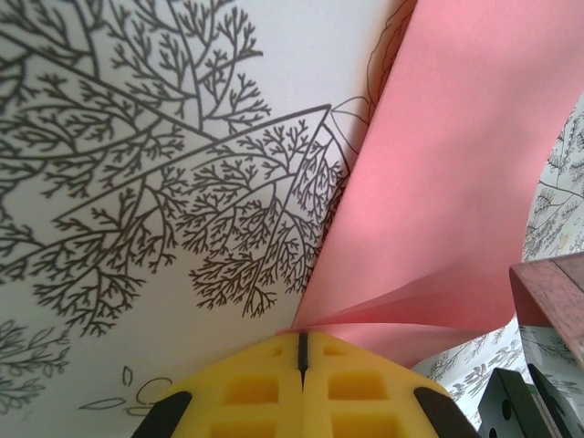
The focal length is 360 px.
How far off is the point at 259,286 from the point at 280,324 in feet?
0.049

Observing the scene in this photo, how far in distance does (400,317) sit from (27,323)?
0.329ft

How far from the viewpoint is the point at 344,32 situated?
0.064 m

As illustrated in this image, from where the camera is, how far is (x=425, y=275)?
11.7 cm

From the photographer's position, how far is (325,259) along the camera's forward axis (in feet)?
0.284

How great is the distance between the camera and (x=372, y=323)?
0.110 meters

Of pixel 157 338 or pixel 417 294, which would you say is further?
pixel 417 294

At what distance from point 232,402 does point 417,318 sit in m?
0.079

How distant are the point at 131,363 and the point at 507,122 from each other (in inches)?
4.58

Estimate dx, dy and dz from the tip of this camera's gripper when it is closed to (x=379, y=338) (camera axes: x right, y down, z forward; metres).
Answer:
(0.026, 0.004, 0.022)

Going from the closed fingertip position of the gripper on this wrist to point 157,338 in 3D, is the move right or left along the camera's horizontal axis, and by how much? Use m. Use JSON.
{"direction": "left", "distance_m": 0.028}

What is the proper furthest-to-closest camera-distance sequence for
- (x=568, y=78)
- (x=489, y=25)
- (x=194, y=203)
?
(x=568, y=78)
(x=489, y=25)
(x=194, y=203)

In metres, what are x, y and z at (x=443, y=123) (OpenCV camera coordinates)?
(0.037, -0.024, 0.089)

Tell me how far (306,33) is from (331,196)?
1.32 inches

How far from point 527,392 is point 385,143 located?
4.22 inches

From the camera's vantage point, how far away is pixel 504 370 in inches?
5.22

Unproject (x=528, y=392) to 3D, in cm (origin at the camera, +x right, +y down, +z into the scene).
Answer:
(8.2, 6.1, 12.3)

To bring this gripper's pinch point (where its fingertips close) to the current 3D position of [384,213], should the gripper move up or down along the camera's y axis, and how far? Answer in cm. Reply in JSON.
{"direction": "up", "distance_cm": 3.6}

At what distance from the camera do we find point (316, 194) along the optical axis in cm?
7.7

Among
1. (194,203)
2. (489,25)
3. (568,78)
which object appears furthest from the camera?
(568,78)

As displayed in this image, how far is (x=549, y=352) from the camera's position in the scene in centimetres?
8.3

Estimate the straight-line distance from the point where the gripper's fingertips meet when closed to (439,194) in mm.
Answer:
58

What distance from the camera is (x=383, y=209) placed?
0.091 metres

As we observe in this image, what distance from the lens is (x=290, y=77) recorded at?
0.062m

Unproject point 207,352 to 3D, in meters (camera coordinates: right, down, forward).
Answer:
(-0.019, 0.029, 0.077)

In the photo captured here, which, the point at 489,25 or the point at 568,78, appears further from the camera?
the point at 568,78
